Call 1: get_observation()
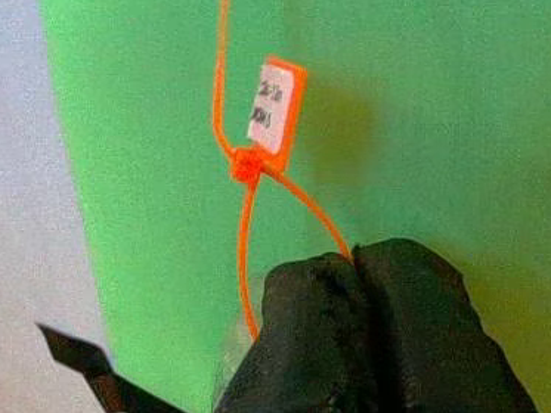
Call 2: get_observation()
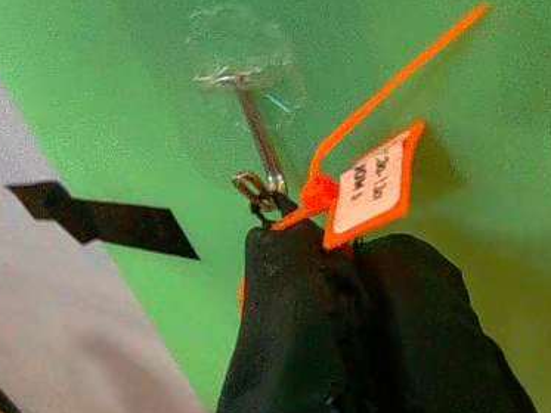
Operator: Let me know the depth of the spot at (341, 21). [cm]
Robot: 9.0 centimetres
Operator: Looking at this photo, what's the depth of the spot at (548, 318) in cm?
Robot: 10.4 centimetres
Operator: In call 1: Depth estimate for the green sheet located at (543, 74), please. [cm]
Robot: 7.9 centimetres
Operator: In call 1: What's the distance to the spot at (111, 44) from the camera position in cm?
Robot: 14.2 centimetres
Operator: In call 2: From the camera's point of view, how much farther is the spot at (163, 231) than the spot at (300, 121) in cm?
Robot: 5.6 centimetres
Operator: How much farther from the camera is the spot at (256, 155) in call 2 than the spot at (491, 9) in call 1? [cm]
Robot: 3.5 centimetres
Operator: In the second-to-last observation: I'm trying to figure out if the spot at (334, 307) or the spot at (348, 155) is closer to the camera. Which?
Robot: The spot at (334, 307)
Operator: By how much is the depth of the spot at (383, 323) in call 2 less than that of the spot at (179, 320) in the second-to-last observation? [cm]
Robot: 9.2 centimetres
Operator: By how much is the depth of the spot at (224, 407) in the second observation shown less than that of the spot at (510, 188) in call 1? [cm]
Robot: 2.2 centimetres
